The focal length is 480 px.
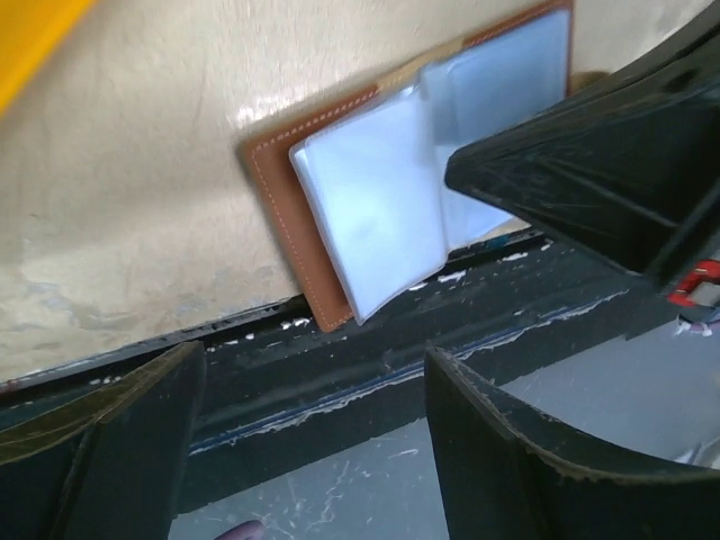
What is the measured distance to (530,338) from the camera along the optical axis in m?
0.34

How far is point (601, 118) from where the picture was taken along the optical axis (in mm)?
153

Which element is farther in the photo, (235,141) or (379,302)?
(379,302)

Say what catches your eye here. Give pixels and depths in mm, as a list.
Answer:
- credit cards [377,214]: 206 mm

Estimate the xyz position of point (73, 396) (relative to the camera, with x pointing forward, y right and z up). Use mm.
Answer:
(197, -121, -53)

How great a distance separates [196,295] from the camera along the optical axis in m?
0.20

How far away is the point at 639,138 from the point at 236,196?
0.462 ft

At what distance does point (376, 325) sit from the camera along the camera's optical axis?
0.861ft

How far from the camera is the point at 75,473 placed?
0.07 m

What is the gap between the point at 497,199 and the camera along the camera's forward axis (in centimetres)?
18.5

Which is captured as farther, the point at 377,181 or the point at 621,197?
the point at 377,181

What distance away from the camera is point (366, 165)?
0.629 feet

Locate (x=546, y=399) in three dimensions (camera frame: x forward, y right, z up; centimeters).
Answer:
(39.9, 15.2, -10.6)

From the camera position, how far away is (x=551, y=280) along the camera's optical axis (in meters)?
0.32

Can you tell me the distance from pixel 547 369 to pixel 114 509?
34.6 centimetres

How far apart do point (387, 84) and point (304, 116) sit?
0.120 ft

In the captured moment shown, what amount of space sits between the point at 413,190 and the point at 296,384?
0.391ft

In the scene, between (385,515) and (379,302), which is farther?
(385,515)
